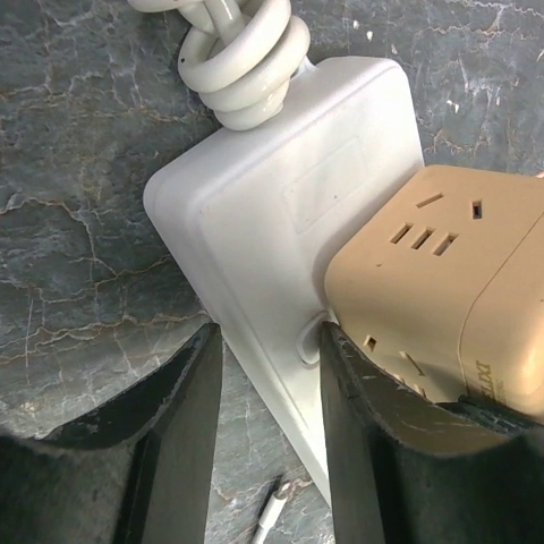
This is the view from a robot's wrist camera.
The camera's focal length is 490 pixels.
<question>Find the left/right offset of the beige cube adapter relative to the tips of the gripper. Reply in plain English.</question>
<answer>The left/right gap between the gripper fingers and the beige cube adapter measures 4.9 cm to the right.</answer>
